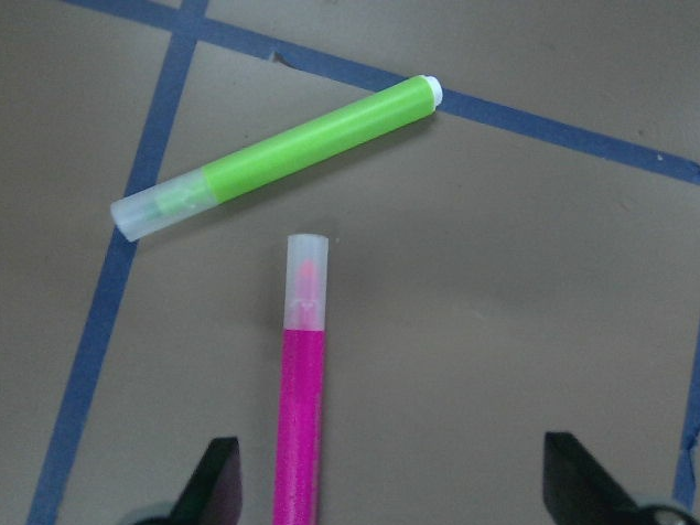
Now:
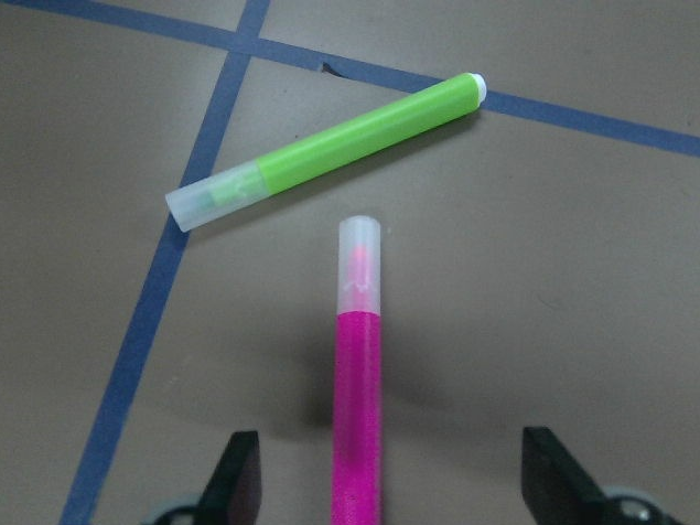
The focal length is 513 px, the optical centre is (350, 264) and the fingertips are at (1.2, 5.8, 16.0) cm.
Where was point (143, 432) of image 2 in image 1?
[103, 433]
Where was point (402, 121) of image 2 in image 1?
[355, 130]
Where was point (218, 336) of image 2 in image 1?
[170, 344]
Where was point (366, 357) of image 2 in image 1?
[309, 373]
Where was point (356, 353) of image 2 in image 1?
[300, 369]
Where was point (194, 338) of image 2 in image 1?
[147, 345]
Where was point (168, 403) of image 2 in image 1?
[124, 406]
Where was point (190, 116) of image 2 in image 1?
[133, 109]
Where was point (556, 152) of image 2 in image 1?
[507, 161]
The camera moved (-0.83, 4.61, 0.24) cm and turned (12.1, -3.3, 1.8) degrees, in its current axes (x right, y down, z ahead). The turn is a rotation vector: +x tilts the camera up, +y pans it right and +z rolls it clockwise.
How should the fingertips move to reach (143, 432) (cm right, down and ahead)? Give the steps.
Match in image 1: (103, 433)
Lens distortion: small
With the camera's turn undone = (103, 433) rotated by (-12.1, 3.3, -1.8) degrees = (124, 566)
Parallax in y = 566 − 432 = 134 px
Pixels from centre = 566 − 264 = 302 px
Depth = (focal length × move down − pixels from centre × move ahead) ÷ parallax = (513 × 4.61 − 302 × 0.24) ÷ 134 = (2364.93 − 72.48) ÷ 134 = 2292.45 ÷ 134 = 17.1 cm
Right of the camera = (x − centre x) × depth ÷ focal length = (143 − 350) × 17.1 ÷ 513 = -6.9 cm
Down from the camera = (y − centre y) × depth ÷ focal length = (432 − 264) × 17.1 ÷ 513 = 5.6 cm
From the fingertips = (right, down, depth) − fingertips = (-6.9, 5.6, 17.1) − (1.2, 5.8, 16.0) = (-8.1, -0.2, 1.1) cm
Would the fingertips close on that exact spot? no
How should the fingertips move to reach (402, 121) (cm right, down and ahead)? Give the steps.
Match in image 1: (355, 130)
Lens distortion: small
With the camera's turn undone = (355, 130) rotated by (-12.1, 3.3, -1.8) degrees = (382, 241)
Parallax in y = 241 − 121 = 120 px
Pixels from centre = 241 − 264 = -23 px
Depth = (focal length × move down − pixels from centre × move ahead) ÷ parallax = (513 × 4.61 − (-23) × 0.24) ÷ 120 = (2364.93 − (-5.52)) ÷ 120 = 2370.45 ÷ 120 = 19.8 cm
Right of the camera = (x − centre x) × depth ÷ focal length = (402 − 350) × 19.8 ÷ 513 = 2.0 cm
Down from the camera = (y − centre y) × depth ÷ focal length = (121 − 264) × 19.8 ÷ 513 = -5.5 cm
From the fingertips = (right, down, depth) − fingertips = (2.0, -5.5, 19.8) − (1.2, 5.8, 16.0) = (0.8, -11.3, 3.8) cm
Would the fingertips close on that exact spot? no
